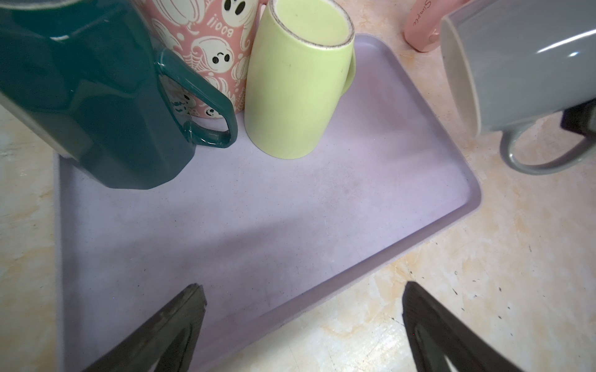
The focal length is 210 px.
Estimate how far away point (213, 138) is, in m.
0.17
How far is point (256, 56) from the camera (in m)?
0.14
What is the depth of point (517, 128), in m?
0.14
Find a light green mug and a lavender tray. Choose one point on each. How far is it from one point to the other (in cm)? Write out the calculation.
Light green mug: at (303, 57), depth ~ 12.5 cm
Lavender tray: at (272, 230), depth ~ 17.4 cm
Gap across the image ~ 11.2 cm
Depth gap = 17.4 - 12.5 = 4.9 cm
Total distance = sqrt(gap across the image**2 + depth gap**2) = sqrt(11.2**2 + 4.9**2) = 12.2 cm
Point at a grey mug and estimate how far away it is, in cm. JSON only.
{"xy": [518, 49], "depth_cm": 11.3}
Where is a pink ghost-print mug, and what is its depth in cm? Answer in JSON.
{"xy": [208, 30], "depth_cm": 13.1}
